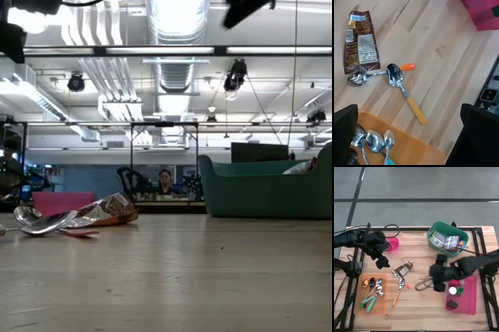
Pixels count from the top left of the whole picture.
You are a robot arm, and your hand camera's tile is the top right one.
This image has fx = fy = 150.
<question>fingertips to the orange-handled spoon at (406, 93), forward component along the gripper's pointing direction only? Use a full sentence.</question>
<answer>Looking down the gripper's axis, the fingertips are behind the orange-handled spoon at (406, 93) by 24.0 cm.</answer>
